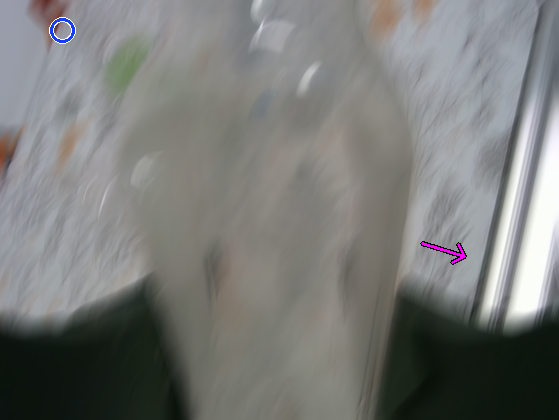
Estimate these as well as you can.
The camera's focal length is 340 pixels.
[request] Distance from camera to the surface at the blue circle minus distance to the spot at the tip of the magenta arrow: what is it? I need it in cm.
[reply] The camera's distance to the surface at the blue circle is greater than its distance to the spot at the tip of the magenta arrow by 29.9 cm.
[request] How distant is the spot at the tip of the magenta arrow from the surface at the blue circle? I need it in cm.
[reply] Taking depth into account, the surface at the blue circle and the spot at the tip of the magenta arrow are 70.8 cm apart.
